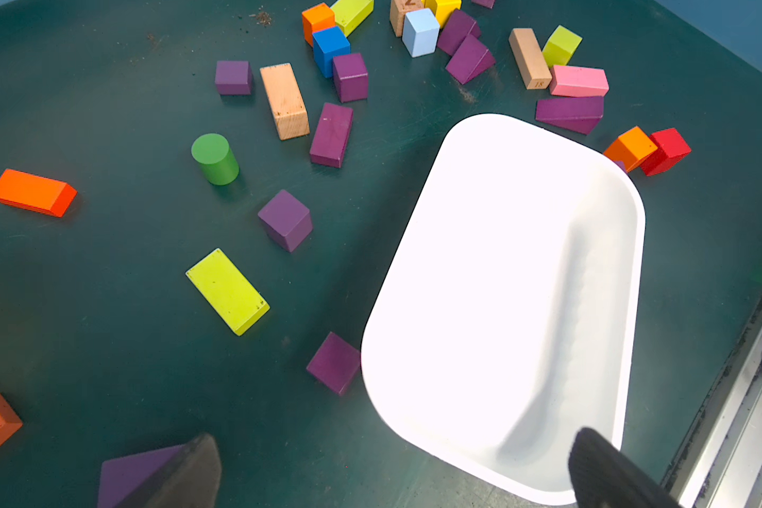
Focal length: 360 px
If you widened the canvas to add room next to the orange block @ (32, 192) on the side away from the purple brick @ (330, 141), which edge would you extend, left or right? Left
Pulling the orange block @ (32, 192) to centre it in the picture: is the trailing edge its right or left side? Left
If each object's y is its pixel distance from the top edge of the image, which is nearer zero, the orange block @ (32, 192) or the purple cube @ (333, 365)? The orange block
